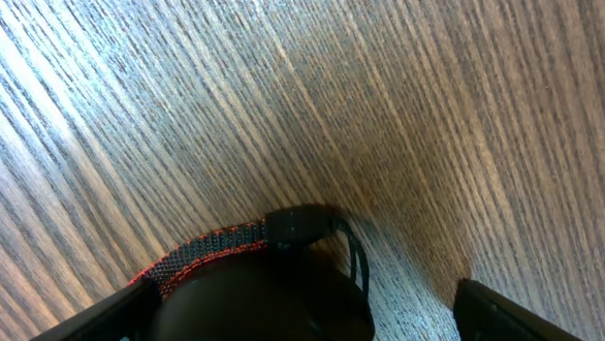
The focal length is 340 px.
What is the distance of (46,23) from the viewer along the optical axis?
0.256ft

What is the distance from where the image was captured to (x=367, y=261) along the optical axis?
0.309 ft

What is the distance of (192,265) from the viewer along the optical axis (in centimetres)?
8.8

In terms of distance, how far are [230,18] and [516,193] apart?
8.5 centimetres

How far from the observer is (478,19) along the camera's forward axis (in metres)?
0.076

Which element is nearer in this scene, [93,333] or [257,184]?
[93,333]

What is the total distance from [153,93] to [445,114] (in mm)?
71

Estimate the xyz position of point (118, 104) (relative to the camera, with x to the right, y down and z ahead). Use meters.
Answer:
(-0.045, -0.016, 0.083)

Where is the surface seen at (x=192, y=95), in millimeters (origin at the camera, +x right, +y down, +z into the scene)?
(-27, -18, 82)

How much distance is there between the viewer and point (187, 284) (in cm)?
7.9

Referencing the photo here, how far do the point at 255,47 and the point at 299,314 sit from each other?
60 millimetres

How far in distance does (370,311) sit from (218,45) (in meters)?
0.080

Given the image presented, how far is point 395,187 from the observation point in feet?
0.287

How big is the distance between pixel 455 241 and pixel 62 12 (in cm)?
11.3

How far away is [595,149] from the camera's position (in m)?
0.083

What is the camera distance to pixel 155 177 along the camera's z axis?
0.089 m

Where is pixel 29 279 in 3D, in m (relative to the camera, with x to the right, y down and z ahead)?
(-0.081, 0.032, 0.100)

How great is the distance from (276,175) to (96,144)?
4.6cm

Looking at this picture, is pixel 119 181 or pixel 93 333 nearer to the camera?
pixel 93 333

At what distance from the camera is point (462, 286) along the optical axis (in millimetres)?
92
